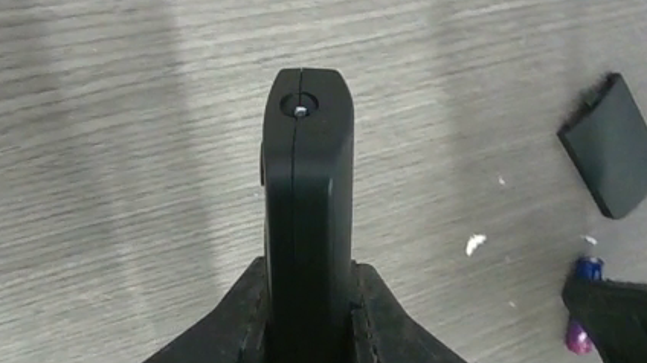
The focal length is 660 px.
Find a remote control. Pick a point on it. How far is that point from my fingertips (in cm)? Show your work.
Where the fingertips would meet: at (306, 273), depth ≈ 14.9 cm
Remote control: at (307, 153), depth ≈ 8.8 cm
Ahead = object depth - fingertip depth = 8.8 - 14.9 = -6.1 cm
Right of the fingertips ≈ 0.1 cm
Down from the fingertips ≈ -2.4 cm
Total distance = sqrt(ahead^2 + right^2 + down^2) = sqrt((-6.1)^2 + 0.1^2 + (-2.4)^2) = 6.6 cm
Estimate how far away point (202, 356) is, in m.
0.088
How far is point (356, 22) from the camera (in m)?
0.224
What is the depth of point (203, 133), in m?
0.210
